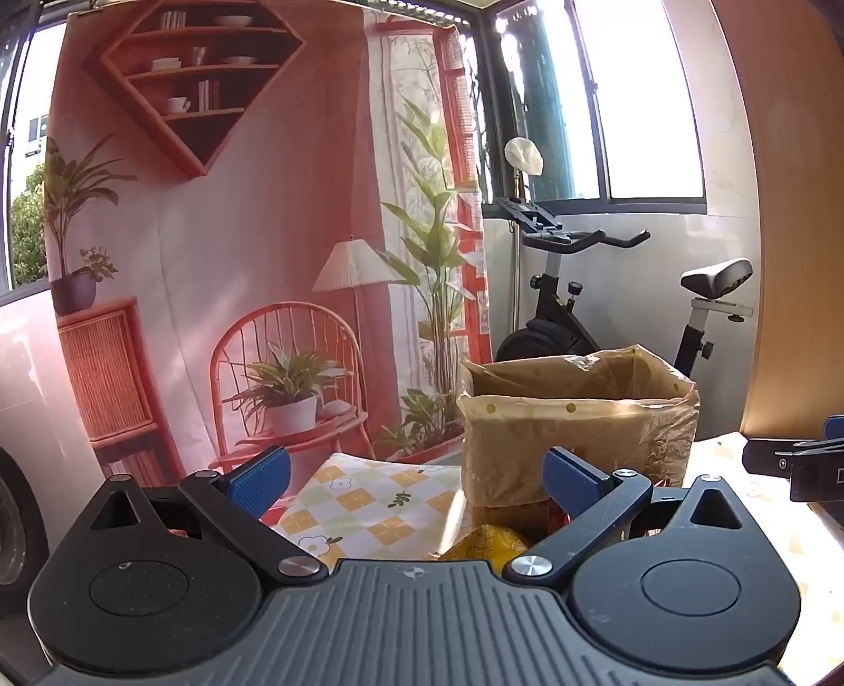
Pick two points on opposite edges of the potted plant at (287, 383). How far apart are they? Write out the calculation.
True size ≈ 20.2 cm
Opposite edges: (263, 419), (309, 352)
Size in pixels = √((309 - 263)² + (419 - 352)²) = 81 px
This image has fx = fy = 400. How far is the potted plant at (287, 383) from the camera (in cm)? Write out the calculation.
Distance from the camera = focal length · true size / size in pixels = 400 · 20.2 / 81 = 99.8 cm
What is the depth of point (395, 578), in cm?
5.8
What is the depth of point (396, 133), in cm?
97.7
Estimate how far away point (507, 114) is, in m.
1.684
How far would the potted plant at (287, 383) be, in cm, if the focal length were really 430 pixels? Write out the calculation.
Distance from the camera = focal length · true size / size in pixels = 430 · 20.2 / 81 = 107.2 cm
